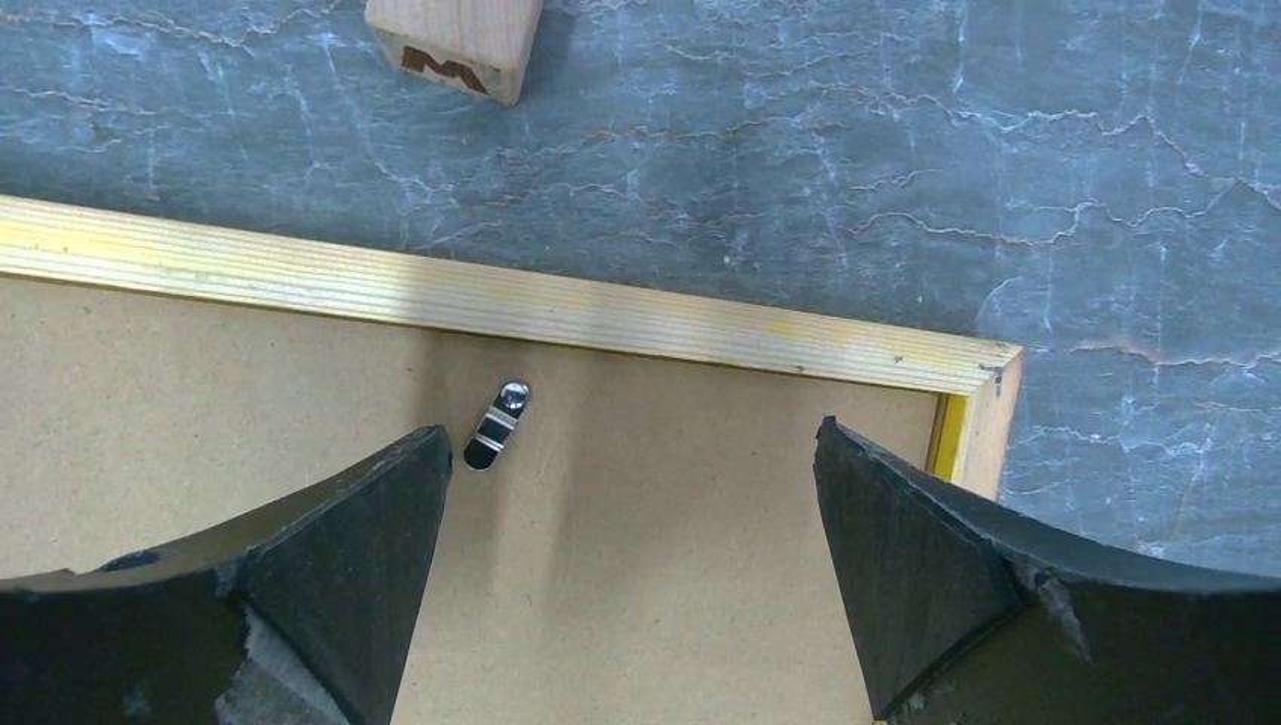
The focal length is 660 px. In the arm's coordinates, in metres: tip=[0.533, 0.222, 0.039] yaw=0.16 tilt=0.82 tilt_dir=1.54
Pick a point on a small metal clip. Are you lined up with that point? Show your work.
Small metal clip: at (509, 404)
Going straight down, the gripper lands at: (614, 421)
Offset right in the picture ≈ -0.026 m
Offset up in the picture ≈ 0.006 m
Picture right, in the arm's axes = (cos(yaw), sin(yaw)) = (cos(0.16), sin(0.16)) = (0.987, 0.159)
Picture up, in the arm's axes = (-sin(yaw), cos(yaw)) = (-0.159, 0.987)
Move = offset right · picture right + offset up · picture up = -0.026 · (0.987, 0.159) + 0.006 · (-0.159, 0.987) = (-0.027, 0.002) m
Target = tip + move = (0.533, 0.222) + (-0.027, 0.002) = (0.506, 0.224) m
Distance to move = √((-0.027)² + 0.002²) = 0.027 m
Lined up (within 0.02 m)? 0.027 ≥ 0.02, so no
